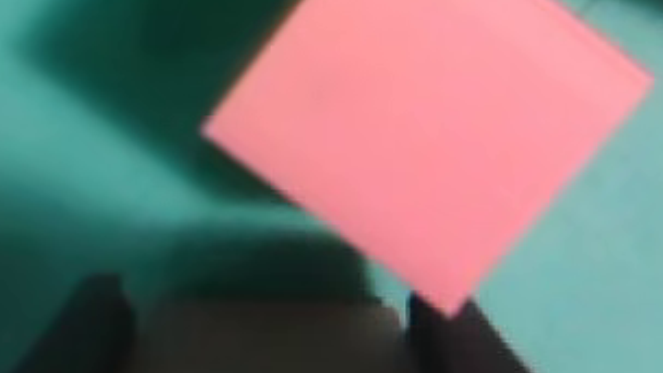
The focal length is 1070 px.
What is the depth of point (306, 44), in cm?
10.0
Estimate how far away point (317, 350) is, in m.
0.11
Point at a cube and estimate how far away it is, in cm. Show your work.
Position in the image: (428, 97)
Edges: (297, 4), (555, 195)
Span in pixels = sqrt((555 - 297)**2 + (195 - 4)**2) = 321 px
Real span ~ 3.0 cm
Distance from the camera = focal length * real span / span in pixels = 1070 * 3.0 / 321 = 10.0 cm
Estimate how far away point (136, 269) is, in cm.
13.7
